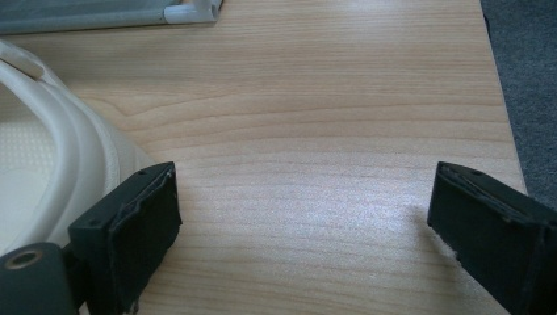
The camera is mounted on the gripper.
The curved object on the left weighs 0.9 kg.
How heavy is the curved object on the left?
The curved object on the left weighs 0.9 kg.
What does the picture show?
A wooden table seen between two dark gripper fingers, with a curved white object at the left and part of a grey object at the top left.
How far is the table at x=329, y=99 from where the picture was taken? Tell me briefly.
Roughly 14.5 cm from the viewpoint.
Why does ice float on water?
Ice floats because it is less dense than liquid water.
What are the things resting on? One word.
Table
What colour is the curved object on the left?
White.
